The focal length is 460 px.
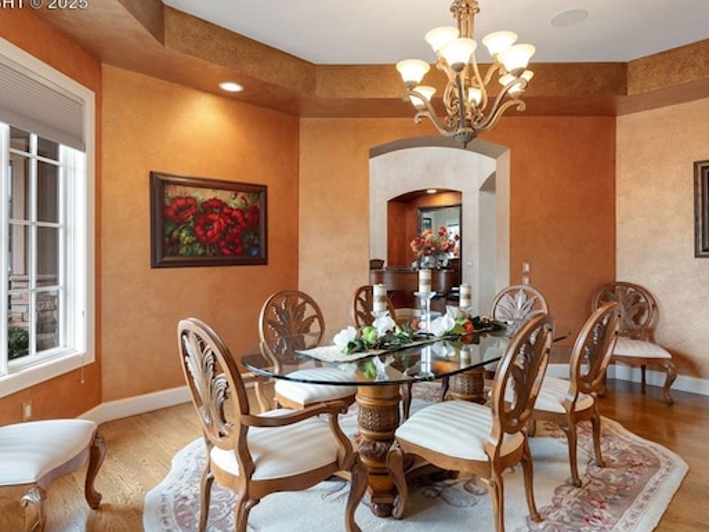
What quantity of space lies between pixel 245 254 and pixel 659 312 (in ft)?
13.4

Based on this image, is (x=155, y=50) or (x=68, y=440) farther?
(x=155, y=50)

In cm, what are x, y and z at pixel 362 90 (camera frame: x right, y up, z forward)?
(8, 162, 425)

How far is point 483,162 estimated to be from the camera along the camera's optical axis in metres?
8.98

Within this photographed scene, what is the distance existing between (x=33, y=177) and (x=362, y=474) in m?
2.80

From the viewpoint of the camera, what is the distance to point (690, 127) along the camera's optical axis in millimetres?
4292

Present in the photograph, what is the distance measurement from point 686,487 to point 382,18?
3493 millimetres

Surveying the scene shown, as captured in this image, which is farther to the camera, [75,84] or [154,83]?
[154,83]

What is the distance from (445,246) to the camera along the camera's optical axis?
9375 millimetres

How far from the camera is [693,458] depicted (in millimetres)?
2863

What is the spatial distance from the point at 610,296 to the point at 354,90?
10.8ft

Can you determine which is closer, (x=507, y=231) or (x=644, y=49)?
(x=644, y=49)

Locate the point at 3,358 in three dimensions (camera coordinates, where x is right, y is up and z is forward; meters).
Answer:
(-2.04, -0.54, 2.74)

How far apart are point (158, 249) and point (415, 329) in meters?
2.26

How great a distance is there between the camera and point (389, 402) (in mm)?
2338

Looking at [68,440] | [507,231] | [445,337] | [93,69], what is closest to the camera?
[68,440]

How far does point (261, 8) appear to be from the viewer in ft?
10.7

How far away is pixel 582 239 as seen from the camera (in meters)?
4.82

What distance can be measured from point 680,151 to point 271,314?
4224 millimetres

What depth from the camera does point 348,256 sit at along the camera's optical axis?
16.0ft

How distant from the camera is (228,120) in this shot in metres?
4.26

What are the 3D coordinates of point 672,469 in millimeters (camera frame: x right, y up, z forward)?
(1843, -1175, 2696)

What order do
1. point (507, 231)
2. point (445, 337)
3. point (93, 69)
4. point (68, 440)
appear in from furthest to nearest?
point (507, 231) > point (93, 69) > point (445, 337) > point (68, 440)
